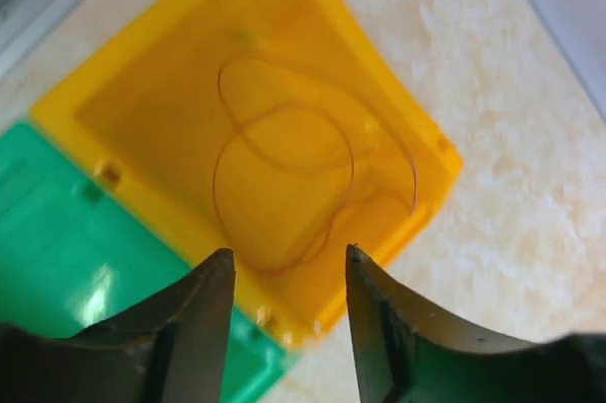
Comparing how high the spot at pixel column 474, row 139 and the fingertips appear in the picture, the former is higher.
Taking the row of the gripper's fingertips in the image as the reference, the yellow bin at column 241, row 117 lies above it.
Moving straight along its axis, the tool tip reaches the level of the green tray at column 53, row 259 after 3.4 centimetres.
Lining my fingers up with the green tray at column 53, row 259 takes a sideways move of 12.8 centimetres left.
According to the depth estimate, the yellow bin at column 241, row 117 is 23.1 centimetres from the camera.
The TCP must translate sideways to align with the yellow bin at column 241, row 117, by 2.8 centimetres left.
